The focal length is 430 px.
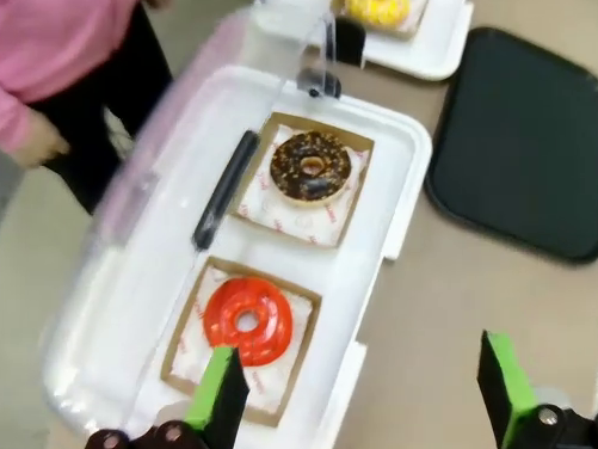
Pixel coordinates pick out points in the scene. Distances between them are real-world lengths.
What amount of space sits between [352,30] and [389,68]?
8.5 centimetres

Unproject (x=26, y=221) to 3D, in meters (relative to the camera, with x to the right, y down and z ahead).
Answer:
(-1.134, -0.019, 1.550)

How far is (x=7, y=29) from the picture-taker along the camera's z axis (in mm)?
442

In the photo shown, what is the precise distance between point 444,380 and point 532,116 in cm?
38.1

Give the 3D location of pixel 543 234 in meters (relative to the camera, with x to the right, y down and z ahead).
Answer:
(0.301, 0.011, 0.472)

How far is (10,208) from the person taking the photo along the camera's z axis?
158.3 cm

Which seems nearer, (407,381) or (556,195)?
(407,381)

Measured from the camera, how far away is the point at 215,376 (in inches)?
4.98

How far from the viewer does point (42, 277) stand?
57.47 inches

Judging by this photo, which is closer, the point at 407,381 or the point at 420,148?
the point at 407,381

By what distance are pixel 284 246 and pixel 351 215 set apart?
3.26 inches

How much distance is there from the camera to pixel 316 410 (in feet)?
1.37

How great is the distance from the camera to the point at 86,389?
12.04 inches

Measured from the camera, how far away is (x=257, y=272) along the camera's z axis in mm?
444

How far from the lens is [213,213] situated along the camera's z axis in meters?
0.28

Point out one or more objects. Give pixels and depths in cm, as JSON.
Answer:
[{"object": "red donut", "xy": [248, 321], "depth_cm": 44.2}]

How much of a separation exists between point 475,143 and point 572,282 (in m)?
0.22

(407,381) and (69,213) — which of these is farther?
(69,213)
